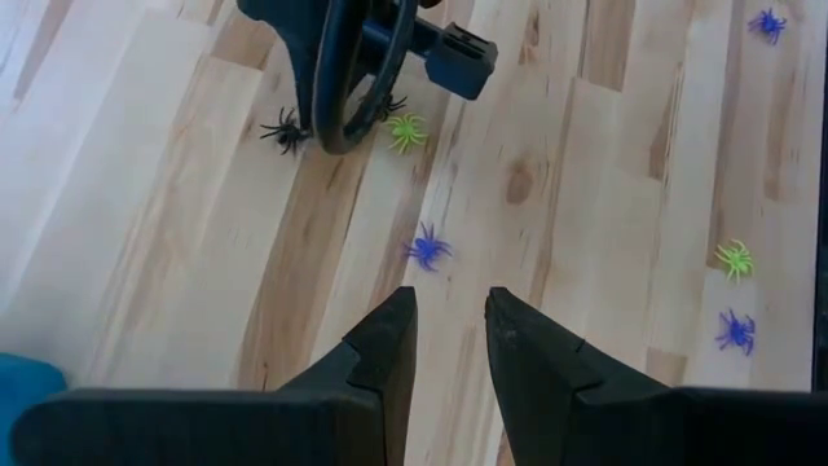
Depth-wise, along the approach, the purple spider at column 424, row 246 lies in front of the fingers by 172 millimetres.
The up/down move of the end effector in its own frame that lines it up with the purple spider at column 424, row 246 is 50 millimetres down.
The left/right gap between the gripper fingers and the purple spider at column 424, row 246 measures 5 millimetres left.
